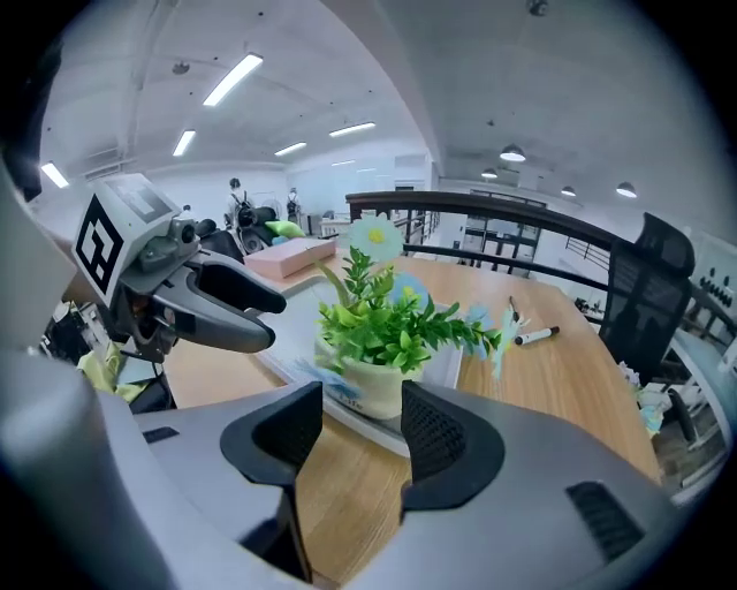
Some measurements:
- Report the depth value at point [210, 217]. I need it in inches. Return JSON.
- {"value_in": 148.0}
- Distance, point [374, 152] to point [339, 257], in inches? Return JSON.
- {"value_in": 203.5}
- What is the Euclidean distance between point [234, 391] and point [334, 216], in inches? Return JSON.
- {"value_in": 231.6}
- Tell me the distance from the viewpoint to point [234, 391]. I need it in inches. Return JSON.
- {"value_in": 7.9}
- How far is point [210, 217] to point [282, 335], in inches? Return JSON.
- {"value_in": 235.6}
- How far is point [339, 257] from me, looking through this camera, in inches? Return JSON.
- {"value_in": 28.7}
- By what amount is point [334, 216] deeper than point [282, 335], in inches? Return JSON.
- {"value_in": 198.1}
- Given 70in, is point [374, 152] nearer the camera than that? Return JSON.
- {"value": false}
